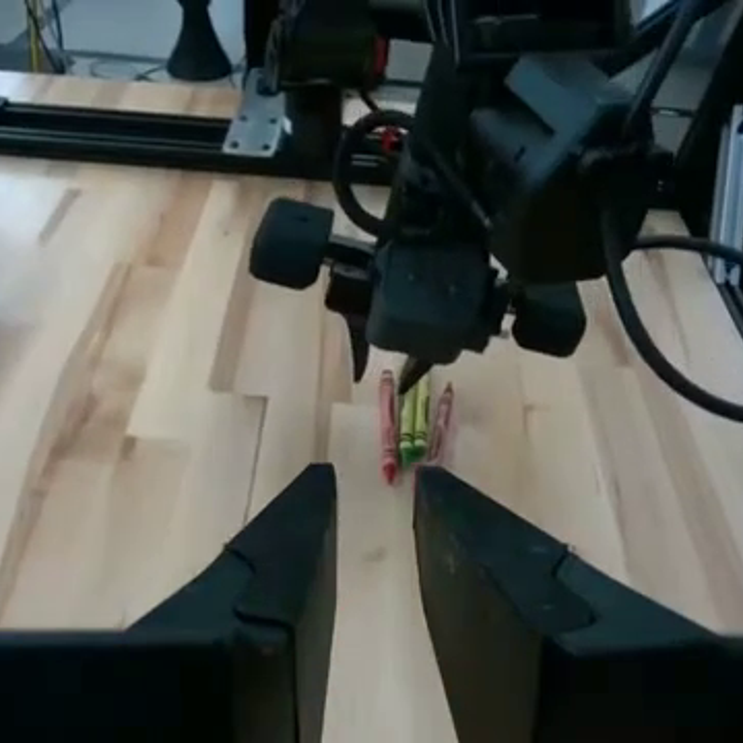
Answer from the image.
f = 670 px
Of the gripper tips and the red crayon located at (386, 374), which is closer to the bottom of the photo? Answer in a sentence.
The gripper tips are nearer the bottom of the photo than the red crayon located at (386, 374).
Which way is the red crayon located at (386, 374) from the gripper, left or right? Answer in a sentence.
In this image, the red crayon located at (386, 374) sits on the gripper's right.
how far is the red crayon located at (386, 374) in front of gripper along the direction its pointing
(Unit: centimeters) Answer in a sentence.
In the gripper's forward direction, the gap from the tips to the red crayon located at (386, 374) measures 34.8 centimeters.
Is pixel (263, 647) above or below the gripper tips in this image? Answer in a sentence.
Pixel (263, 647) appears below the gripper tips in the image.
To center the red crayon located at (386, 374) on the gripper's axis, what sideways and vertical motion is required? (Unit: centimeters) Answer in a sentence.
The in-plane displacement from the gripper axis to the red crayon located at (386, 374) amounts to 3.7 centimeters right and 10.4 centimeters down.
